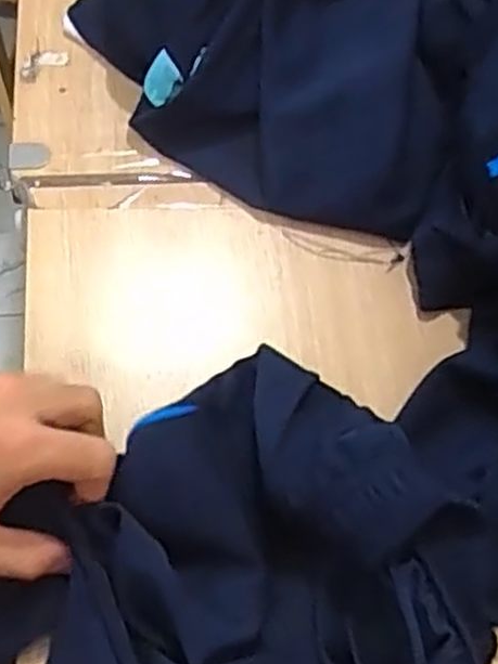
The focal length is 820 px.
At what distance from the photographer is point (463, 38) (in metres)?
0.56

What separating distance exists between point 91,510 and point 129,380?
9.6 centimetres

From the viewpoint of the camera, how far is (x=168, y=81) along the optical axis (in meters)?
0.55

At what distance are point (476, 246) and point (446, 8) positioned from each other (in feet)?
0.62

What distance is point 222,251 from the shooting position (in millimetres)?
540

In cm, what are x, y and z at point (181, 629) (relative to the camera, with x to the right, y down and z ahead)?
(-3.2, 13.7, 39.8)

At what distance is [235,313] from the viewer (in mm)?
521

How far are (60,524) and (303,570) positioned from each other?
128 mm

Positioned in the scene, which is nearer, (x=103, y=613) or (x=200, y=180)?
(x=103, y=613)

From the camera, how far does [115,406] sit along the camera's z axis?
1.595ft

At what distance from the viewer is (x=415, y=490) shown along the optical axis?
0.43 m

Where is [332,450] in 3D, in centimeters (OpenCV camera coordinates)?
(4.1, 5.8, 42.7)

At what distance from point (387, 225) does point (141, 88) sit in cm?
20.0

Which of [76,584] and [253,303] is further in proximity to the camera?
[253,303]

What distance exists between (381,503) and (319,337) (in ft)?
0.44

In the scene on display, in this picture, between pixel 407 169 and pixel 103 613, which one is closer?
pixel 103 613

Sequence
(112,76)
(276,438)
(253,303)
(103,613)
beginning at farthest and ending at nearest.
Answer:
(112,76) → (253,303) → (276,438) → (103,613)

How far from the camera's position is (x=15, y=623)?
0.43 m

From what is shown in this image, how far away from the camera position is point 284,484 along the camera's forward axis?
16.91 inches

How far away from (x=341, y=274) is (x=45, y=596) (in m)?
0.27

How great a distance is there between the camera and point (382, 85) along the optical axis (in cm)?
56.7

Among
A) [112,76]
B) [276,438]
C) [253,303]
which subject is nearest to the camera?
[276,438]

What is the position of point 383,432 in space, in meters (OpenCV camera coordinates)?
(0.070, 0.052, 0.451)
